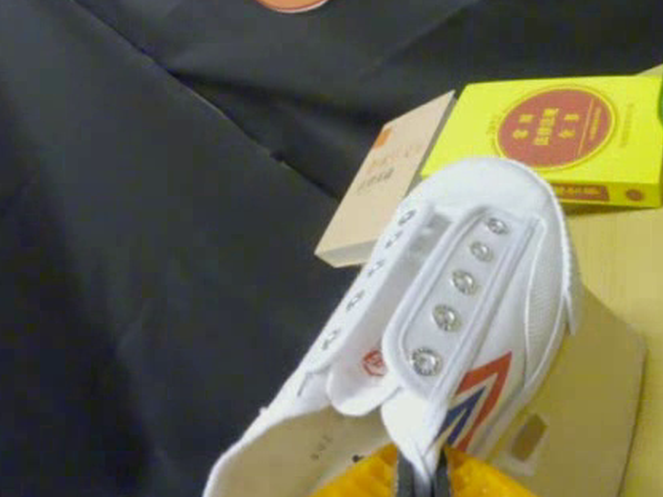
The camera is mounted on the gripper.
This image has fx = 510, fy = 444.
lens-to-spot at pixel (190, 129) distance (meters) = 1.07
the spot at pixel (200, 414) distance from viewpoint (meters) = 1.02
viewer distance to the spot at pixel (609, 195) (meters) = 0.44
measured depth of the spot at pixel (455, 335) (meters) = 0.15
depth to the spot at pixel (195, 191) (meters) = 1.07
